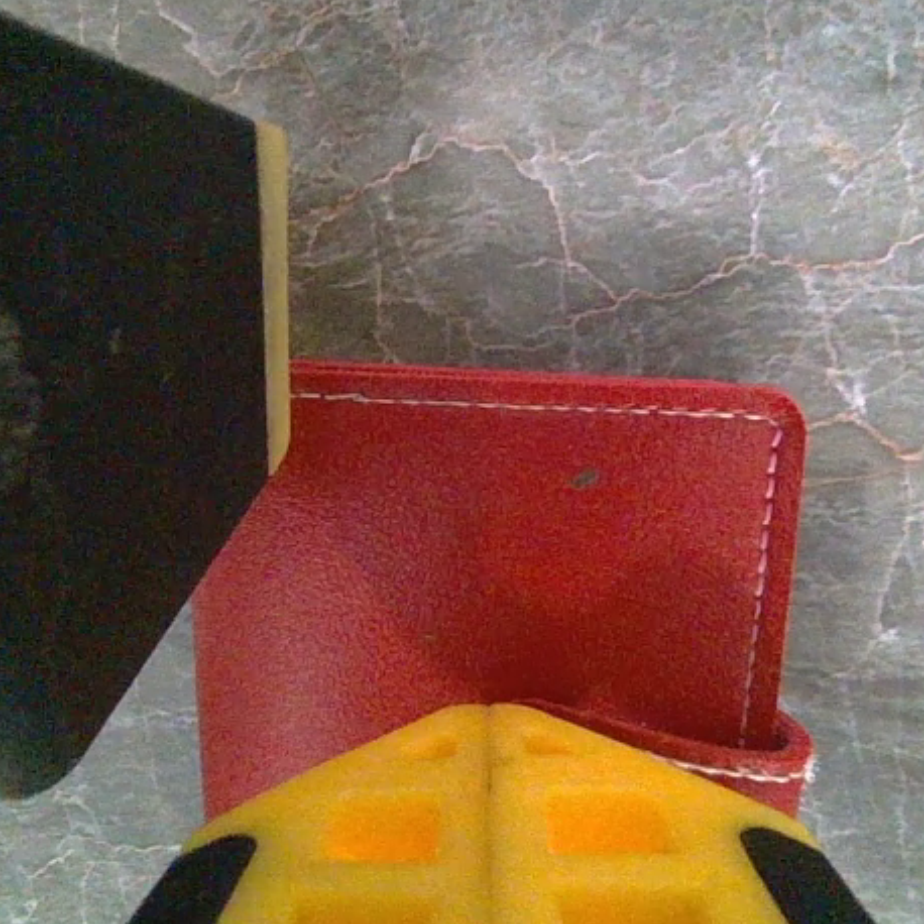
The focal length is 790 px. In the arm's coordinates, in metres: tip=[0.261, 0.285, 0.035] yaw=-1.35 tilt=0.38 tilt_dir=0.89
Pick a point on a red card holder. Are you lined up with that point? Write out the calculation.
Red card holder: at (565, 543)
Spot straight below the gripper: (512, 702)
Error right in the image: about 0.006 m
Error up in the image: about 0.022 m
Image right, in the arm's axes = (cos(yaw), sin(yaw)) = (cos(-1.35), sin(-1.35)) = (0.219, -0.976)
Image up, in the arm's axes = (-sin(yaw), cos(yaw)) = (0.976, 0.219)
Move = error right * image right + error up * image up = 0.006 * (0.219, -0.976) + 0.022 * (0.976, 0.219) = (0.023, -0.001) m
Goal = tip + move = (0.261, 0.285) + (0.023, -0.001) = (0.284, 0.284) m
Length of the move = sqrt(0.023^2 + (-0.001)^2) = 0.023 m
Lined up (within 0.02 m)? 0.023 >= 0.02, so no
